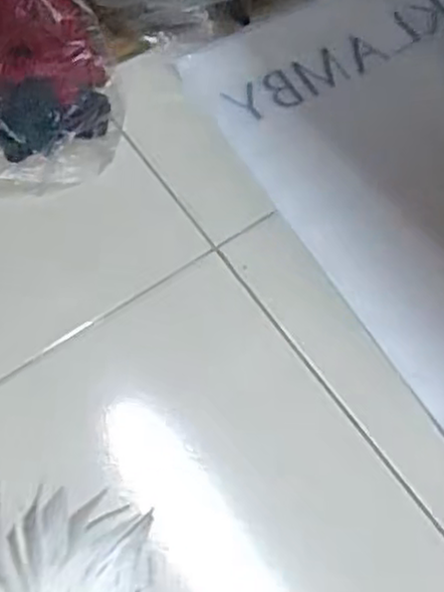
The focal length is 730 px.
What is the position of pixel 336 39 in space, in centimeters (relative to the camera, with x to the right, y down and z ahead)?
(11.4, -26.0, 72.8)

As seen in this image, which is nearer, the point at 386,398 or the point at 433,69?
the point at 386,398

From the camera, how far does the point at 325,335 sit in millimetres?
659

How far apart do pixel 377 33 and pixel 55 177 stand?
364 millimetres

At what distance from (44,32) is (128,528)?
0.514 metres

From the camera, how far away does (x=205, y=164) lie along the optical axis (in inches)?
26.68

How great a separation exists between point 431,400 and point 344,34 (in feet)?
1.187

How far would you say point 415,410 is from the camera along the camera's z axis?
2.070 feet

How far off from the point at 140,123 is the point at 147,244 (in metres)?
0.132

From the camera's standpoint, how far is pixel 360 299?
2.145ft

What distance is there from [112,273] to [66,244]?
0.156ft

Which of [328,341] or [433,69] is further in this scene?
[433,69]

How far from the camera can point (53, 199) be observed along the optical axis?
0.617m

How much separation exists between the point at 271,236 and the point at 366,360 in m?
0.131

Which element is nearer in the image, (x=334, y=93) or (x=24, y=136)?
(x=24, y=136)

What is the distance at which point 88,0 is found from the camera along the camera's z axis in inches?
26.68

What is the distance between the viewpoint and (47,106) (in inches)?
24.71

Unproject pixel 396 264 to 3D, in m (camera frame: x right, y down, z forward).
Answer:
(0.149, -0.031, 0.665)

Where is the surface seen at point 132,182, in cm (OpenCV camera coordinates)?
(-8.0, -10.2, 63.8)

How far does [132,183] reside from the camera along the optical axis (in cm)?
63.6

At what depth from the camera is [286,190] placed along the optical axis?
26.54 inches
